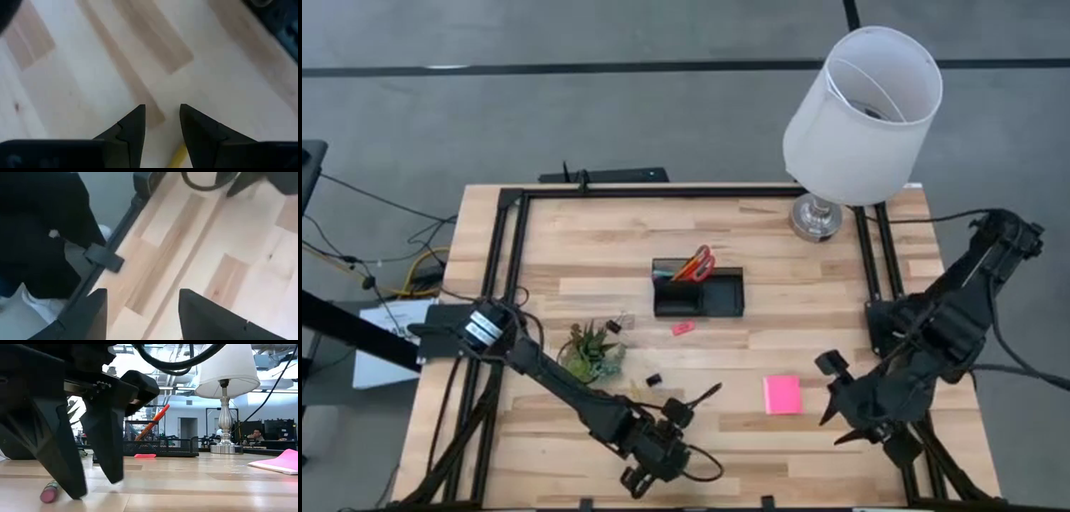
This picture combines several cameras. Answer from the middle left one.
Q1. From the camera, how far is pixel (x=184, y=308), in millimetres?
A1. The depth is 102 millimetres.

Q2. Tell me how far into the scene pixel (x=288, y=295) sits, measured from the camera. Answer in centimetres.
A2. About 36.6 centimetres.

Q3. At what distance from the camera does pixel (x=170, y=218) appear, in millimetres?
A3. About 417 millimetres from the camera.

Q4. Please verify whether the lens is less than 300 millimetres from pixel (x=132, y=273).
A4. no

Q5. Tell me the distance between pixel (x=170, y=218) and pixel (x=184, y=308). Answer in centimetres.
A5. Around 32.6 centimetres, point to point.

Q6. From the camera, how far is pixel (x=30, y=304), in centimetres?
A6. Its depth is about 118.0 centimetres.

